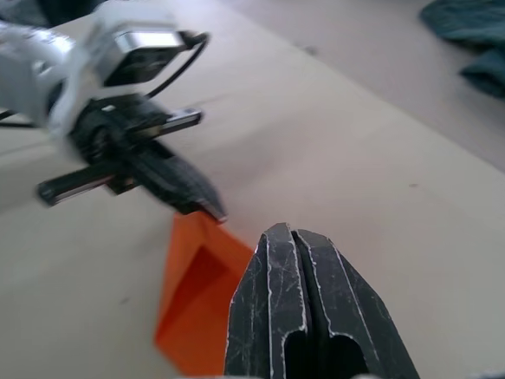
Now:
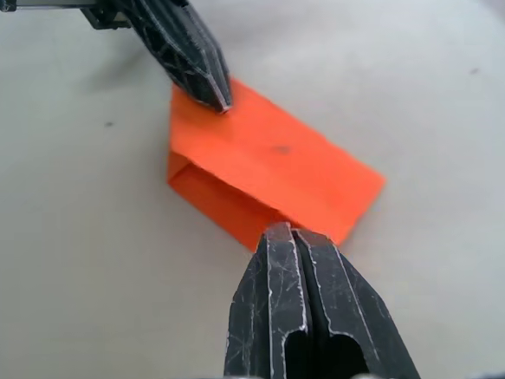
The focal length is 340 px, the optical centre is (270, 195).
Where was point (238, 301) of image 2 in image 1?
on the gripper
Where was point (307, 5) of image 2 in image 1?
[233, 153]
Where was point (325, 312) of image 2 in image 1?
on the gripper
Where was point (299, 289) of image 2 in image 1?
on the gripper
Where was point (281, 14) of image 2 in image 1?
[212, 167]
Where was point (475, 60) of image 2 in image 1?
[374, 163]
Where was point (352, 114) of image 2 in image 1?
hidden
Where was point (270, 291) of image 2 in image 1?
on the gripper
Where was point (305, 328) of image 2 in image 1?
on the gripper
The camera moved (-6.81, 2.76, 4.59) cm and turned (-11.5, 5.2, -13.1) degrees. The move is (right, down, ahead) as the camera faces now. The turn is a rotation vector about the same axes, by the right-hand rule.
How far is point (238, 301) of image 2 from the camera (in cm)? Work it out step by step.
In image 1: it moves with the camera, so can't triangulate
Depth ≈ 6.7 cm
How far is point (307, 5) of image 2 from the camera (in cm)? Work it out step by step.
In image 1: (233, 153)
Lens distortion: small
With the camera's turn undone = (233, 153) rotated by (11.5, -5.2, 13.1) degrees = (218, 69)
Disparity in x = 218 - 307 = -89 px
Pixels from centre = 218 - 270 = -52 px
Depth = (focal length × move right - pixels from centre × move ahead) / disparity = (340 × (-6.81) - (-52) × 4.59) / (-89) = (-2315.4 - (-238.68)) / (-89) = -2076.72 / (-89) = 23.3 cm
